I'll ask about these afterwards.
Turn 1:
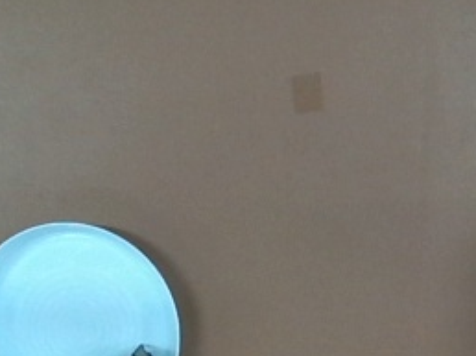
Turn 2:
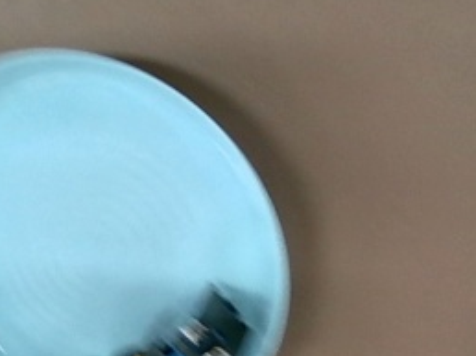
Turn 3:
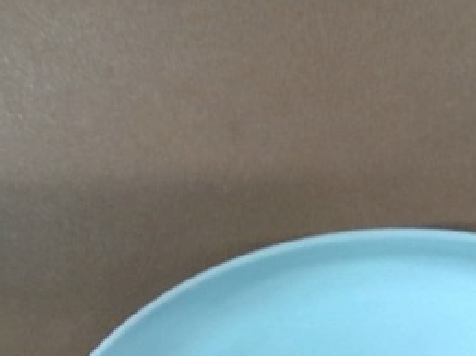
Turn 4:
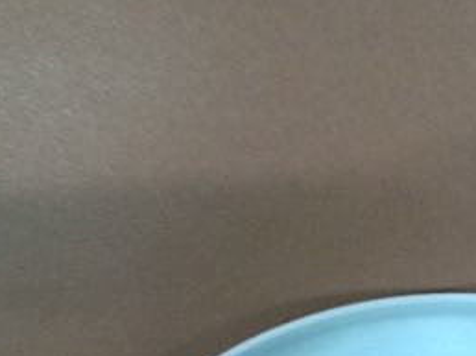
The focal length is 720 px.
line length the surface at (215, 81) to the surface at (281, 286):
0.047 m
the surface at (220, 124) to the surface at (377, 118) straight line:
0.034 m
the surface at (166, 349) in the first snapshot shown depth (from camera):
0.586 m
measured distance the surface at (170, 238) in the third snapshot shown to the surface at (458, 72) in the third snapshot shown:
0.072 m
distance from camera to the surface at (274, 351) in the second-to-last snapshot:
0.157 m
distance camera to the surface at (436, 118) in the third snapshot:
0.149 m
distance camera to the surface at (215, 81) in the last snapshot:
0.161 m
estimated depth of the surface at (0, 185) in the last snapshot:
0.174 m
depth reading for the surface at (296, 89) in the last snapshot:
0.157 m
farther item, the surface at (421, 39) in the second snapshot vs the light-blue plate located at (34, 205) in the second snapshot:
The light-blue plate located at (34, 205) in the second snapshot
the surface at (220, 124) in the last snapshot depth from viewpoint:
0.161 m
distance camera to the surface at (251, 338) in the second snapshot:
0.315 m
